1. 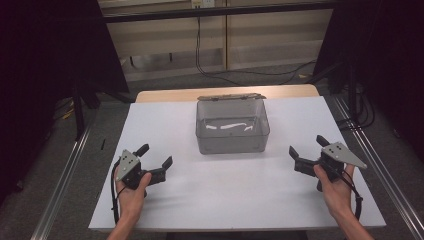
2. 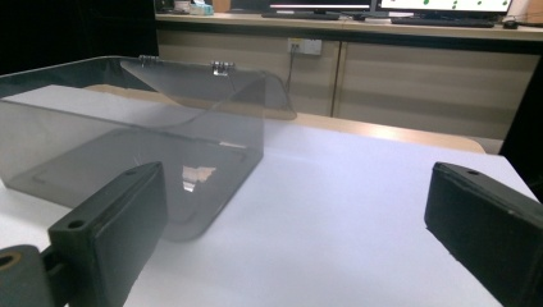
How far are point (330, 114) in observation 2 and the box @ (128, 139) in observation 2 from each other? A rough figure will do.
I'd say 1.44 m.
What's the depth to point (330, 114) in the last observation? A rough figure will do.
1.54 m or so.
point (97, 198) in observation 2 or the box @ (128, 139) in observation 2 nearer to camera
Point (97, 198) in observation 2, I think.
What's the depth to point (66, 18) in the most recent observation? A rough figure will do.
Roughly 1.27 m.
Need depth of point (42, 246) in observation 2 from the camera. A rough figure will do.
The camera is 0.21 m from point (42, 246) in observation 2.
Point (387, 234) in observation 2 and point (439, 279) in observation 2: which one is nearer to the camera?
Point (439, 279) in observation 2.
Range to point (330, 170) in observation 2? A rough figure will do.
Its depth is about 0.30 m.
